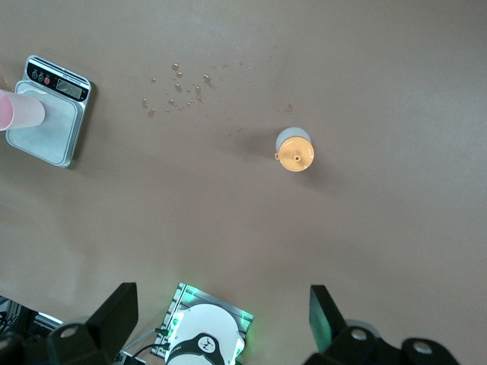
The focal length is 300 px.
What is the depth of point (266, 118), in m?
0.592
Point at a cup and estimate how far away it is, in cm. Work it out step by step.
Location: (20, 110)
Opposite edges: (22, 95), (22, 127)
Size in pixels = 127 − 95 = 32 px
Actual size ≈ 6.0 cm
Depth = focal length × actual size / size in pixels = 300 × 6.0 / 32 = 56.2 cm
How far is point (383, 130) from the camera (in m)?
0.571
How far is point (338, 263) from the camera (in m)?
0.642
